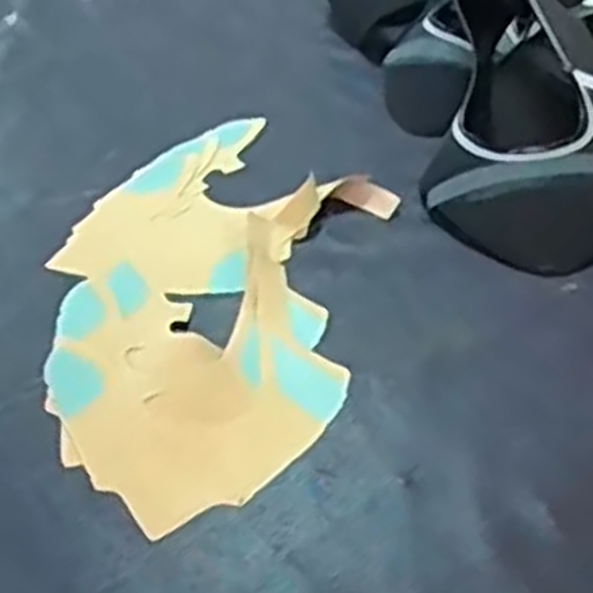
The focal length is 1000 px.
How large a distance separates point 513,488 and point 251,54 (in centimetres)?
49.9

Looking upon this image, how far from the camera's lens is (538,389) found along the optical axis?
22.36 inches

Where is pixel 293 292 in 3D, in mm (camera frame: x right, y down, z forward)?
(-2, -2, 626)

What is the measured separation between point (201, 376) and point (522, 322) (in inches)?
7.81

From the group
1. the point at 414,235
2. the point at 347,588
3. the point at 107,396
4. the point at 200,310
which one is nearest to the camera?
the point at 347,588

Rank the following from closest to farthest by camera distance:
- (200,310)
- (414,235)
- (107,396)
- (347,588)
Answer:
(347,588) → (107,396) → (200,310) → (414,235)

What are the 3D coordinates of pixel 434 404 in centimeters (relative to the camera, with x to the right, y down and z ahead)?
(7.6, 6.0, 56.2)

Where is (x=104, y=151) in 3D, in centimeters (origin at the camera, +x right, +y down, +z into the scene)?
(-14.6, -10.9, 75.4)

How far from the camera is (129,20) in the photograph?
3.133 ft

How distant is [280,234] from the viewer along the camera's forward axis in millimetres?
671

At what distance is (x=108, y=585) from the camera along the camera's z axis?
46.2 centimetres

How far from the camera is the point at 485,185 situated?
2.241 feet

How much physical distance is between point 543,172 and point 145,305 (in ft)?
0.918

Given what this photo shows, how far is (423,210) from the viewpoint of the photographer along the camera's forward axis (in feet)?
2.289

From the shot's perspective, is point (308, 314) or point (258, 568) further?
point (308, 314)

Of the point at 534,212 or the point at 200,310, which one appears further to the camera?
the point at 534,212

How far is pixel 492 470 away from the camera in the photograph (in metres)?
0.522

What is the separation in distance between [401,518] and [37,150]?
17.09 inches

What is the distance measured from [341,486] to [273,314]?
0.135 m

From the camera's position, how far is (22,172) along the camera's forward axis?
2.435 ft

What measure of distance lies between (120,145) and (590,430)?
41.0 cm

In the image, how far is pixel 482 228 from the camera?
68.7cm
